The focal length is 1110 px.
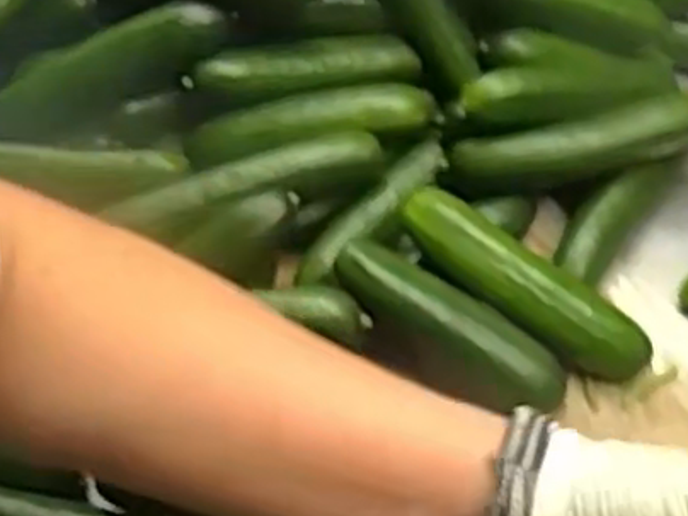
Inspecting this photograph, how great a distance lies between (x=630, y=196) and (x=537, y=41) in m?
0.095

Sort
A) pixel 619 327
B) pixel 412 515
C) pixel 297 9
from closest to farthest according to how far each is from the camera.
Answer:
pixel 412 515 → pixel 619 327 → pixel 297 9

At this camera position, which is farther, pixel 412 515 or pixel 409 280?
pixel 409 280

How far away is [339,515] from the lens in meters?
0.353

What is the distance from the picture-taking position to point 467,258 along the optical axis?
516mm

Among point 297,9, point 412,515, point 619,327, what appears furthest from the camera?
point 297,9

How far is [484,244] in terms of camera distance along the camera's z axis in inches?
20.33

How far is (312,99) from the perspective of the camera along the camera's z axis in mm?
576

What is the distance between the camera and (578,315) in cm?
51.1

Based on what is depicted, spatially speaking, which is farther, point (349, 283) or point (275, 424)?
point (349, 283)

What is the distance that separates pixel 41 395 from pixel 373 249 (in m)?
0.196

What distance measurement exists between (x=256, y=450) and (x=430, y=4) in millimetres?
286

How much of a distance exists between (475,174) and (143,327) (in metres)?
0.242

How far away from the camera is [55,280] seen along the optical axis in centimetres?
36.6

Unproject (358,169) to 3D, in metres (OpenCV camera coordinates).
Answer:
(0.007, -0.045, 0.565)

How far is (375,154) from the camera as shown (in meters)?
0.563

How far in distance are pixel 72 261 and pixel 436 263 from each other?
0.655 feet

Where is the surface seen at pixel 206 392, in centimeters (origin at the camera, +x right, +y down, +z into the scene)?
(-4.3, 4.2, 35.6)

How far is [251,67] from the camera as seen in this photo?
0.575 m

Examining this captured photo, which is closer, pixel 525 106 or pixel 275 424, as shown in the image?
pixel 275 424

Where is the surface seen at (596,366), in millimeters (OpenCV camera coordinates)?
(117, 51, 508)

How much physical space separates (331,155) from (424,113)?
5.8cm

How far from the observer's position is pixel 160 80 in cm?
58.2
